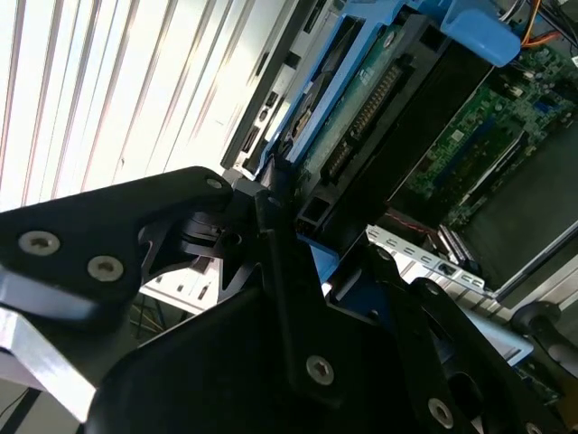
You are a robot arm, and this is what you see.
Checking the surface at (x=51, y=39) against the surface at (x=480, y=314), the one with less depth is the surface at (x=51, y=39).
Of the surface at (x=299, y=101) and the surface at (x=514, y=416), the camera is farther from the surface at (x=299, y=101).
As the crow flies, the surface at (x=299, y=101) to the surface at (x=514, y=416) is 17.8 centimeters.
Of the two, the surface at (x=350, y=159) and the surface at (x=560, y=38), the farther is the surface at (x=560, y=38).
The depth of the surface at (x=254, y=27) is 42.3 centimeters.
